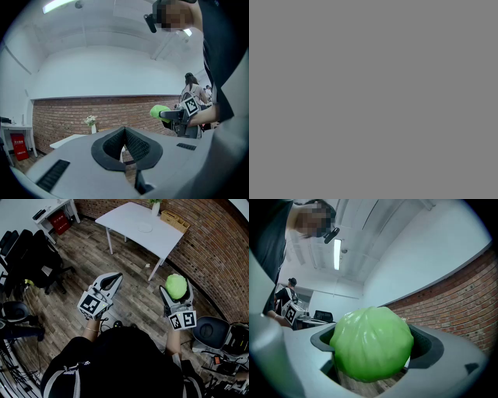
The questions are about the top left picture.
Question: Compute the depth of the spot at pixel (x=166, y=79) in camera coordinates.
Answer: about 1.60 m

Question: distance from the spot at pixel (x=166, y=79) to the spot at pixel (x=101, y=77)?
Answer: about 1.88 m

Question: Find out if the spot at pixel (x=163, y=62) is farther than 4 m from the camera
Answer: nope

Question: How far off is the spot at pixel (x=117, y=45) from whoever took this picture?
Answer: about 1.52 m

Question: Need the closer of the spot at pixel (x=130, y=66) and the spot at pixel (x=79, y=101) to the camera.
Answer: the spot at pixel (x=79, y=101)

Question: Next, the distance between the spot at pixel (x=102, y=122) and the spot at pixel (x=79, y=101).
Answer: about 0.62 m

